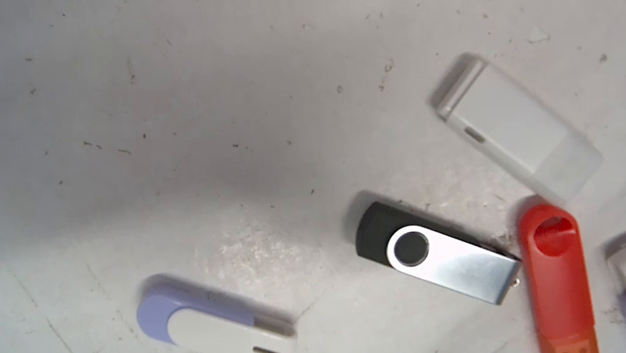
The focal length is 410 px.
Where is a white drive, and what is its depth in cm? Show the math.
Position in the image: (515, 130)
Edges: (446, 77), (586, 183)
Size in the image = √((586 - 446)² + (183 - 77)²) = 176 px
Physical size ≈ 5.5 cm
Depth = focal length · physical size / size in the image = 410 · 5.5 / 176 = 12.8 cm
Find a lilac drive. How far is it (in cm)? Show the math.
Position in the image: (216, 331)
Edges: (139, 300), (294, 347)
Size in the image = √((294 - 139)² + (347 - 300)²) = 162 px
Physical size ≈ 6.0 cm
Depth = focal length · physical size / size in the image = 410 · 6.0 / 162 = 15.2 cm
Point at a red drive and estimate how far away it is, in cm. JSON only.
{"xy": [557, 291], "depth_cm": 14.3}
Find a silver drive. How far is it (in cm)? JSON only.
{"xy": [436, 261], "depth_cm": 14.0}
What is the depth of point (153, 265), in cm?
15.5
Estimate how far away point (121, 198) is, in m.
0.150
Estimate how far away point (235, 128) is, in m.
0.142
